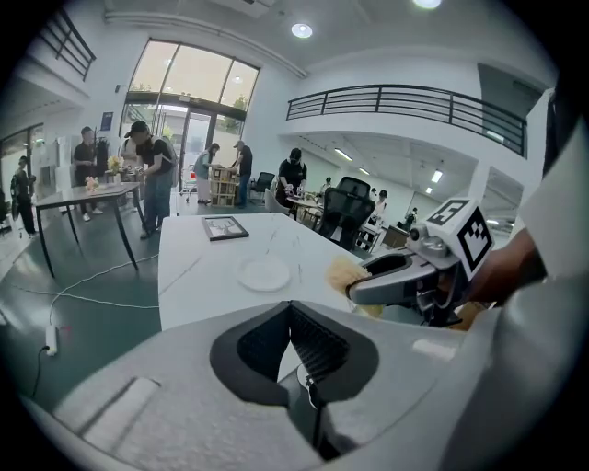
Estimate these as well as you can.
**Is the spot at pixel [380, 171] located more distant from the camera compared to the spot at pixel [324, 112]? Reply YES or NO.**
YES

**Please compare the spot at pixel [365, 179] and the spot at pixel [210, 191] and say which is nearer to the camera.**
spot at pixel [210, 191]

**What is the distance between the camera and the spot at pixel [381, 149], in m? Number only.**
3.13

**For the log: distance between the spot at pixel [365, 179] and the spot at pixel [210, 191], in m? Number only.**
5.41

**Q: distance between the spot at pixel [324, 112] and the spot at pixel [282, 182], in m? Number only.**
2.91

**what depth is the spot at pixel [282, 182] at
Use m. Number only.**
2.24

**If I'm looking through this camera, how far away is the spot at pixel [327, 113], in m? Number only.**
2.92

